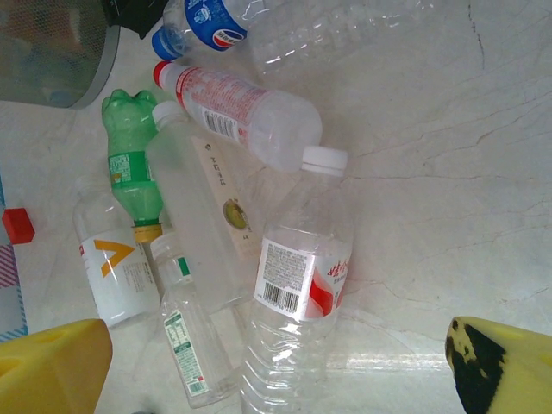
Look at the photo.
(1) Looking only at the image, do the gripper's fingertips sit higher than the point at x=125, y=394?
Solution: Yes
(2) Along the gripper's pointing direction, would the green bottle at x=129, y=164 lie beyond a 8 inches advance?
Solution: Yes
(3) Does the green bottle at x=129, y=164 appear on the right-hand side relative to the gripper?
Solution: No
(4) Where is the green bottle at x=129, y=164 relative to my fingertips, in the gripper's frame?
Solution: 5.7 inches left / 1.5 inches down / 10.1 inches forward
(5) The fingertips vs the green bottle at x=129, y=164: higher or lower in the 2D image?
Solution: Lower
